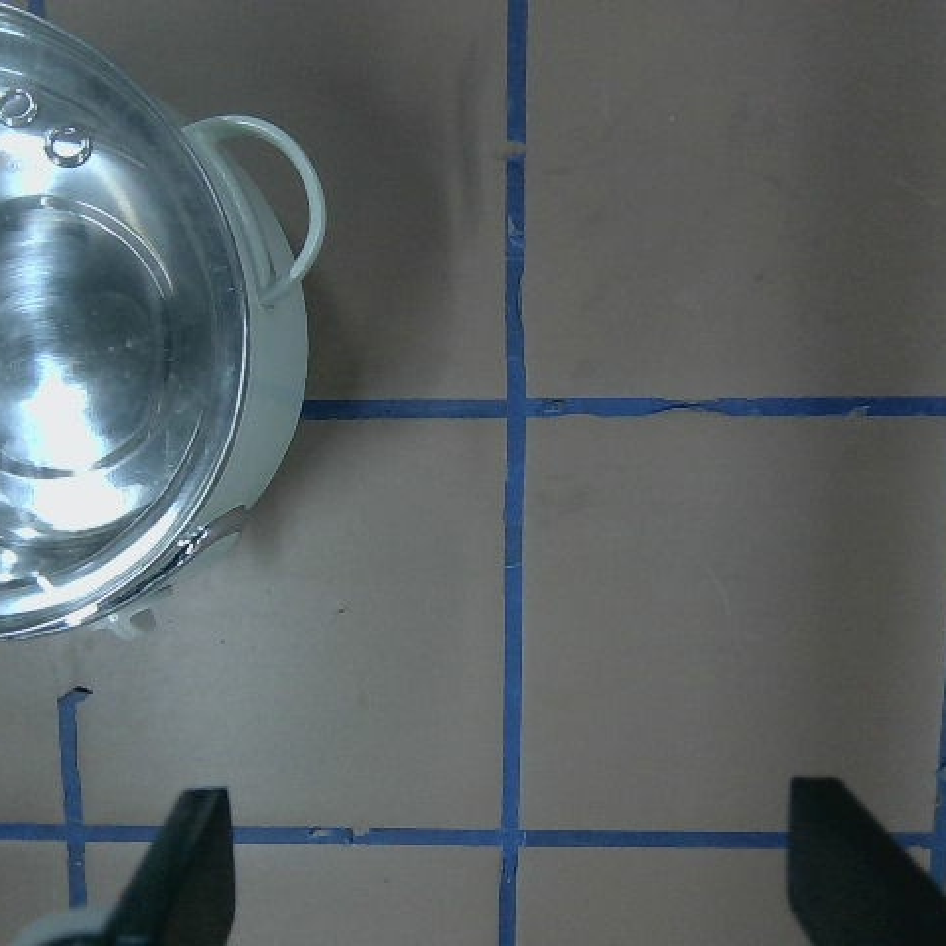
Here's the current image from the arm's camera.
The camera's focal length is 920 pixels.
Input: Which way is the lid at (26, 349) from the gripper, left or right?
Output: left
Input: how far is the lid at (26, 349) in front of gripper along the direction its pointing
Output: 9.9 in
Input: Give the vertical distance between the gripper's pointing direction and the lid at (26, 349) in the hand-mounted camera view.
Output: 3.3 in up
